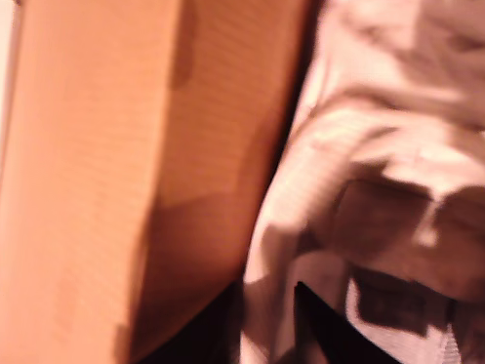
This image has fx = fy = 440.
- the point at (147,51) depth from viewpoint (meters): 0.116
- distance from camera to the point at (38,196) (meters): 0.192
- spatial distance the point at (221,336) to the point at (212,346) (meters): 0.006
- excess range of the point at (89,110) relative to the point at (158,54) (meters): 0.038
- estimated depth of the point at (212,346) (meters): 0.091
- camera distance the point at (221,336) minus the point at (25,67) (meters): -0.137
